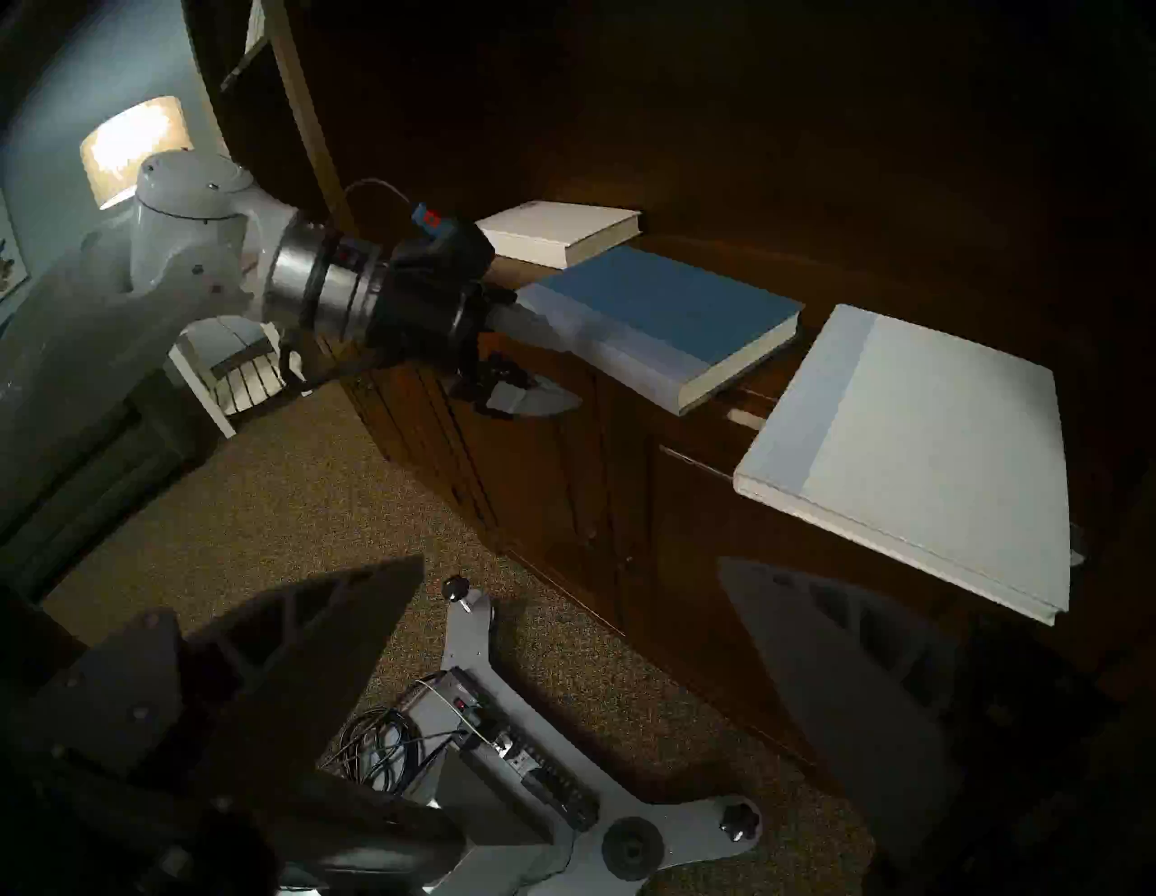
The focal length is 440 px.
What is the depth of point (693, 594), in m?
0.557
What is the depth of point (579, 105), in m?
0.571
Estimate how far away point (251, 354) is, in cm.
224.3
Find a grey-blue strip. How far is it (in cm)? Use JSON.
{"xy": [796, 427], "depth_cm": 27.7}
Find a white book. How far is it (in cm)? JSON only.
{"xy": [556, 235], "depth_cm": 56.8}
